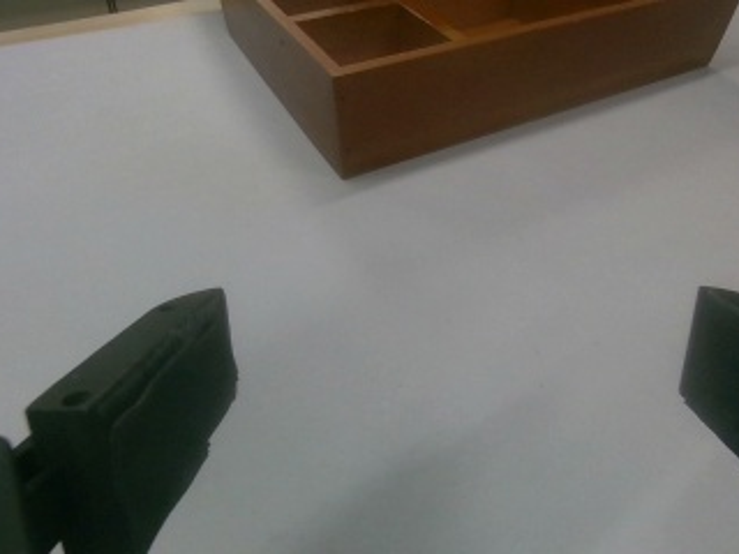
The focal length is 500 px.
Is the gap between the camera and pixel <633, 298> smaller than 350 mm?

Yes

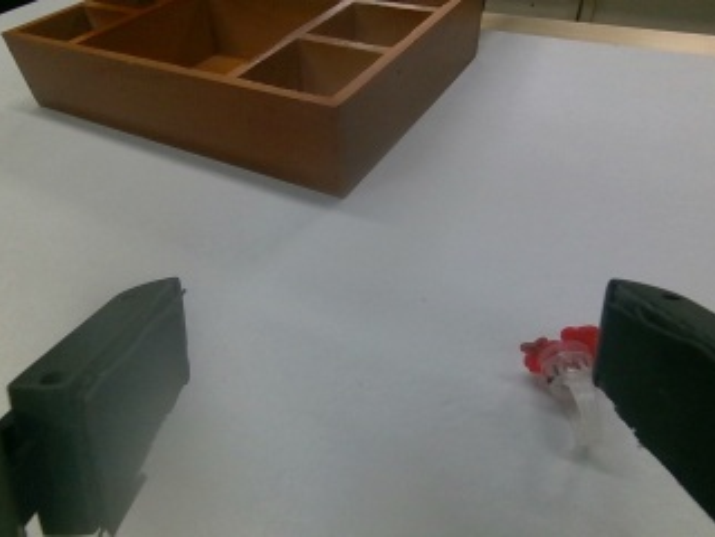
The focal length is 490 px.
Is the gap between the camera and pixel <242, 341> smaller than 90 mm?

No

